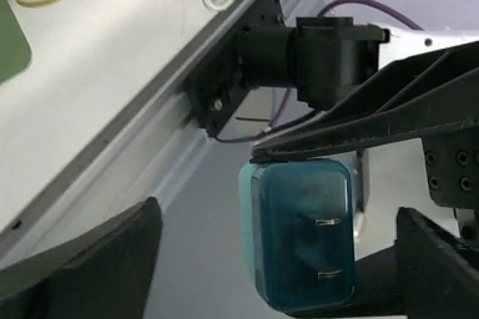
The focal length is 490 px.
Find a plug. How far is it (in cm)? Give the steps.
Location: (296, 229)
Edges: (294, 160), (304, 311)
Apparent span = sqrt((304 - 294)^2 + (311 - 160)^2) = 151 px
Physical span: about 4.1 cm
Depth = focal length * physical span / apparent span = 490 * 4.1 / 151 = 13.3 cm
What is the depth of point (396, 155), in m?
1.044
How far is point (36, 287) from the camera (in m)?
0.082
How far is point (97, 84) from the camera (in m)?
0.349
